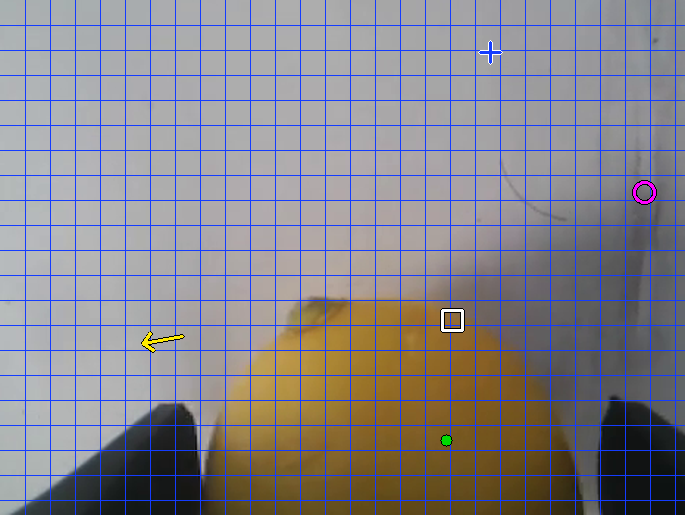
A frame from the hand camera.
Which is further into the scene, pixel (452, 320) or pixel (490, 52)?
pixel (490, 52)
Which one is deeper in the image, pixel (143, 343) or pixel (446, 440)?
pixel (143, 343)
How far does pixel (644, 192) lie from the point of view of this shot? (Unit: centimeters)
13.7
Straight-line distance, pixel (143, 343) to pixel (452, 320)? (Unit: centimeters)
6.2
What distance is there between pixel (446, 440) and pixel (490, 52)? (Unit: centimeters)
7.3
